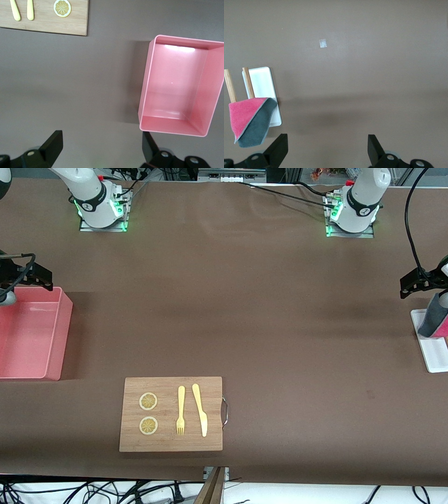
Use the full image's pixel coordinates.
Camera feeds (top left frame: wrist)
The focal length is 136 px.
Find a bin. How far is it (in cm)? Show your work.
Position in the image: (145, 87)
Edge pixels: (176, 133), (187, 38)
Size in pixels = √((187 - 176)² + (133 - 38)²) = 96 px
Actual size ≈ 32.1 cm
Distance from the camera = focal length × actual size / size in pixels = 136 × 32.1 / 96 = 45.5 cm
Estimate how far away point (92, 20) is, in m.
0.481
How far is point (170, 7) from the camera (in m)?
0.466
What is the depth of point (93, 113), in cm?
56.8
